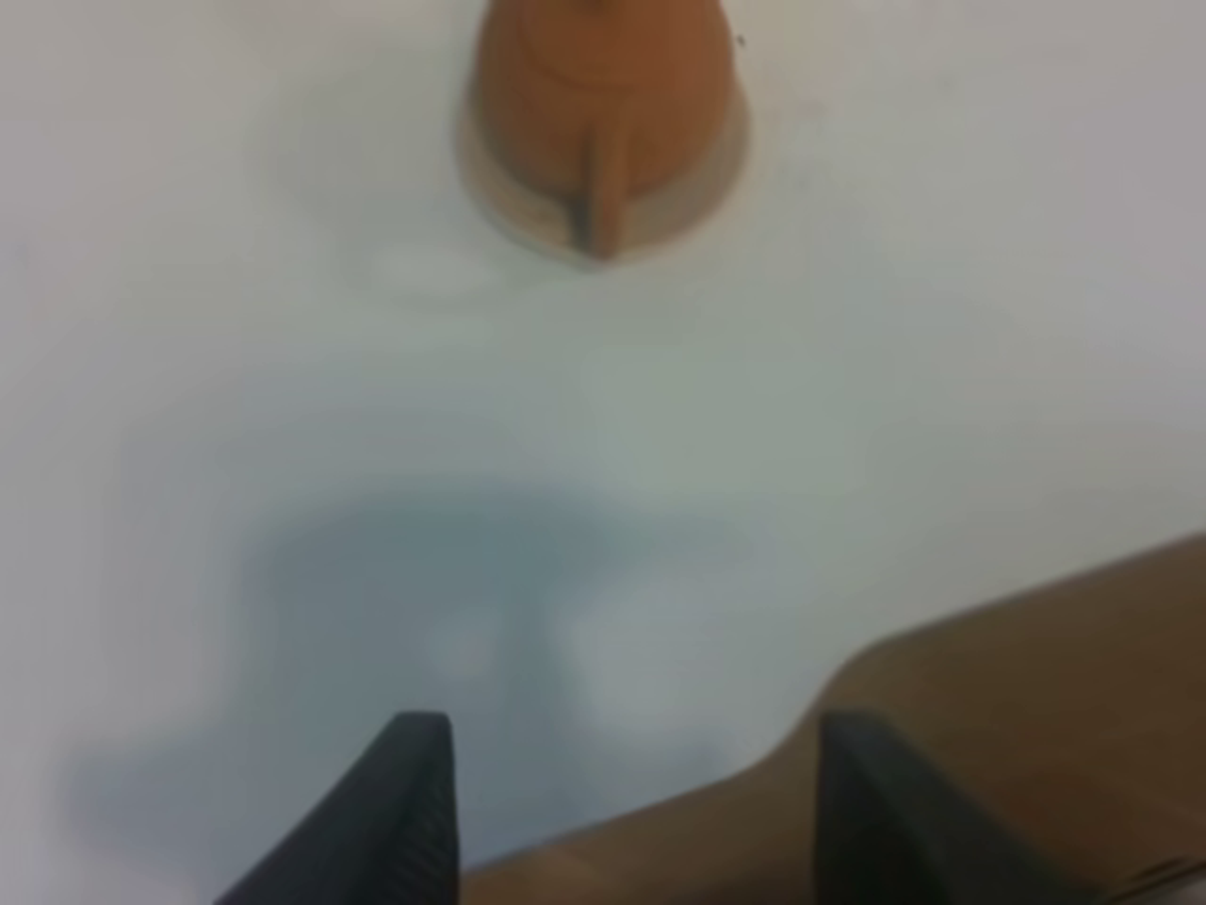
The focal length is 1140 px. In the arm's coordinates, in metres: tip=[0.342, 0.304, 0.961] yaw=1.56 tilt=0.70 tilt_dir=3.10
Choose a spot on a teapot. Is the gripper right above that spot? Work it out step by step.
Teapot: pixel (600, 85)
Where the gripper would land: (604, 786)
Error right in the picture ≈ -0.001 m
Error up in the picture ≈ 0.205 m
Picture right, in the arm's axes = (cos(yaw), sin(yaw)) = (cos(1.56), sin(1.56)) = (0.011, 1.000)
Picture up, in the arm's axes = (-sin(yaw), cos(yaw)) = (-1.000, 0.011)
Move = error right × picture right + error up × picture up = -0.001 × (0.011, 1.000) + 0.205 × (-1.000, 0.011) = (-0.205, 0.001) m
Goal = tip + move = (0.342, 0.304) + (-0.205, 0.001) = (0.137, 0.305) m
Length of the move = √((-0.205)² + 0.001²) = 0.205 m
Lined up (within 0.02 m)? 0.205 ≥ 0.02, so no
